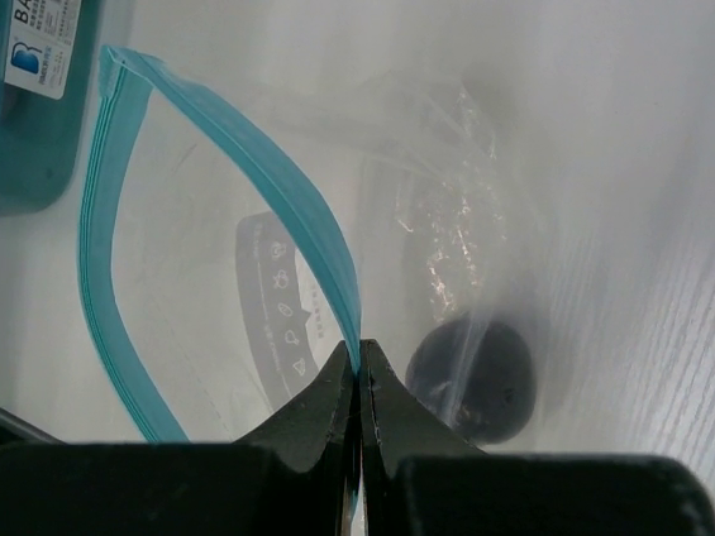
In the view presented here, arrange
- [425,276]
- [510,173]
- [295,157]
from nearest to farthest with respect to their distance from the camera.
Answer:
[510,173] < [425,276] < [295,157]

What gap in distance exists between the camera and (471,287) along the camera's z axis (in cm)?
26.8

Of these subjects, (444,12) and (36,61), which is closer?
(444,12)

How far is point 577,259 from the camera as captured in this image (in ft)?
0.808

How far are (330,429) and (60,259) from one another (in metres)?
0.393

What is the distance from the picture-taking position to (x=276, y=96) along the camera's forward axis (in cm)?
31.2

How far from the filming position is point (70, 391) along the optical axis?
1.313 feet

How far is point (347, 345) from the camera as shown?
134 millimetres

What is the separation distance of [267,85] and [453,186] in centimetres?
13.7

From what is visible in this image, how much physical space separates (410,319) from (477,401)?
0.192 ft

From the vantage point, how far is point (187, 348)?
0.353 m

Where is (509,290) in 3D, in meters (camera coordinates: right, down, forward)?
(0.081, 0.012, 0.260)

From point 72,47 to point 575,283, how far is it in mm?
356

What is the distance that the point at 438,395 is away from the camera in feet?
0.910

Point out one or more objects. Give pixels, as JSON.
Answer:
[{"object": "blue zip strip", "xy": [287, 196]}]

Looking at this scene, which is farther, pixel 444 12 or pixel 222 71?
pixel 222 71

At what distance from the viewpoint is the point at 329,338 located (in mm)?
294

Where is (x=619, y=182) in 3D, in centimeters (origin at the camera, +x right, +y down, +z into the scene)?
(12.7, -4.1, 23.7)
